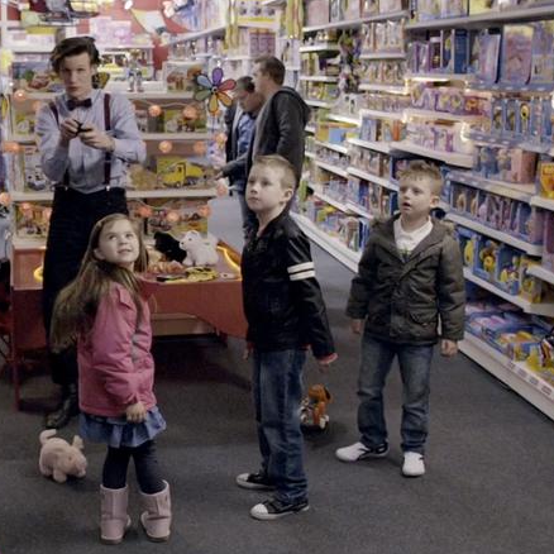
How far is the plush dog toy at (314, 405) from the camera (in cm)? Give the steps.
Edges: (318, 383), (314, 431)
Physical span ~ 21.9 cm
Span in the image = sqrt((318 - 314)**2 + (431 - 383)**2) = 48 px
Focal length ~ 1040 px
Distance = focal length * physical span / span in the image = 1040 * 21.9 / 48 = 474.5 cm
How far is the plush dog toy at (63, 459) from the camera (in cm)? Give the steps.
Edges: (56, 430), (56, 482)
Physical span ~ 20.7 cm
Span in the image = 482 - 430 = 52 px
Distance = focal length * physical span / span in the image = 1040 * 20.7 / 52 = 414.0 cm
